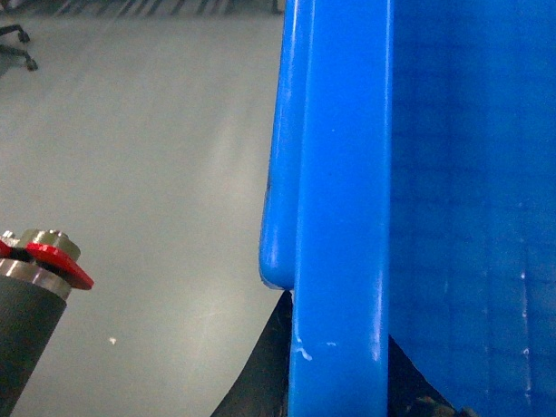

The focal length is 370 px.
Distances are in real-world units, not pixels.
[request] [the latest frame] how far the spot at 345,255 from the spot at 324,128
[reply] 23 millimetres
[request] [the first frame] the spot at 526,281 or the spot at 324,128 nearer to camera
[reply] The spot at 324,128
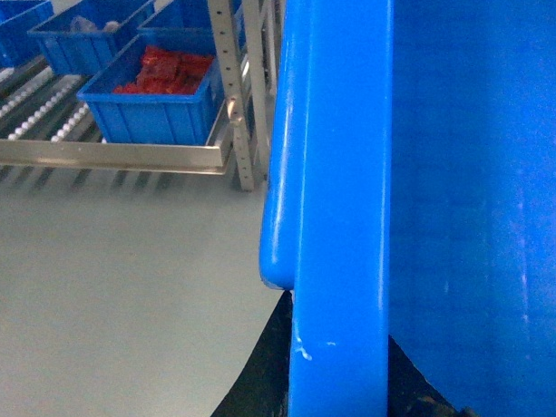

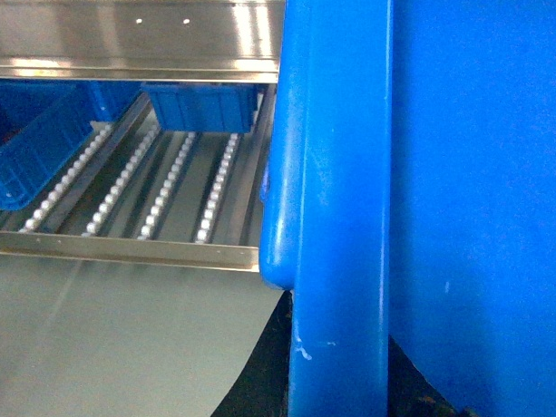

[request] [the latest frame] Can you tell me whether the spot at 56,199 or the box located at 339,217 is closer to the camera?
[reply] The box located at 339,217
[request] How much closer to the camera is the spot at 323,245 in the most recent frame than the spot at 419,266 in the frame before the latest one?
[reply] 145 millimetres
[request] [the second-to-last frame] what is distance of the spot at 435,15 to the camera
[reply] 241 millimetres
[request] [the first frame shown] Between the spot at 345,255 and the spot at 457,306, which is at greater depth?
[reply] The spot at 457,306
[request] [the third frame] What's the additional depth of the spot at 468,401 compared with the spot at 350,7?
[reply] 104 millimetres
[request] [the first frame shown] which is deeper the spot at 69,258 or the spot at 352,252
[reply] The spot at 69,258
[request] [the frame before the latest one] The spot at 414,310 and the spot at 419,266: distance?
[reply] 25 millimetres
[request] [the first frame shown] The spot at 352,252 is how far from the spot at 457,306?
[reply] 169 millimetres
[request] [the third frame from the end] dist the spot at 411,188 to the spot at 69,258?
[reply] 387 millimetres
